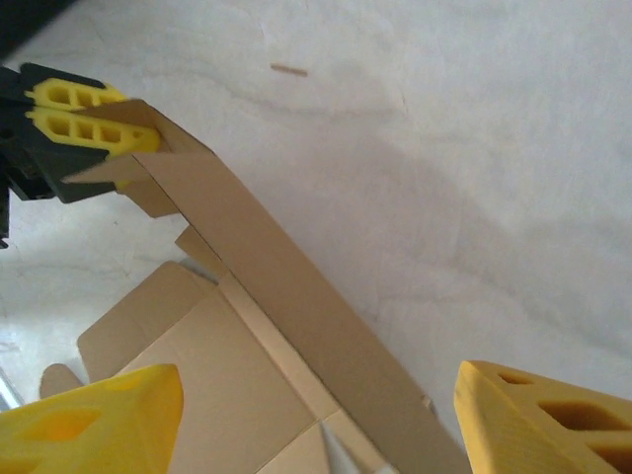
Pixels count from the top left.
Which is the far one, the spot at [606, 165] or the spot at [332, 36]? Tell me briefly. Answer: The spot at [332, 36].
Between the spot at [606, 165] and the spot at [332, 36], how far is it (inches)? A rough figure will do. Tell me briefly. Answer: About 11 in, straight-line.
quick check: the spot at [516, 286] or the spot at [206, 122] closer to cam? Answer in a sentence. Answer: That's the spot at [516, 286].
